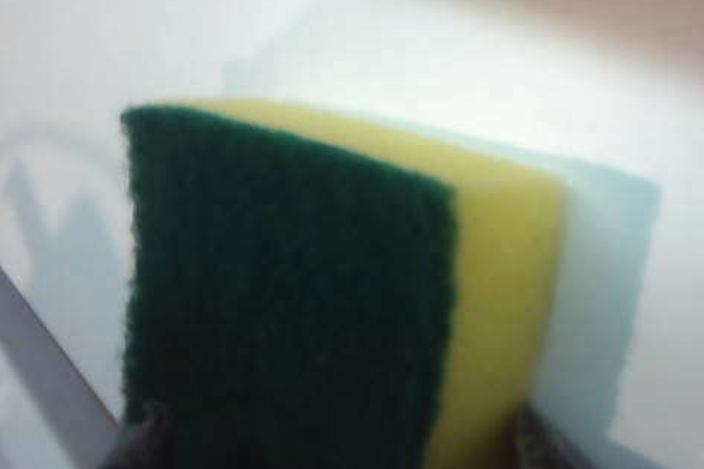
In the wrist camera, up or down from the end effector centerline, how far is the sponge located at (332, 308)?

2 cm up

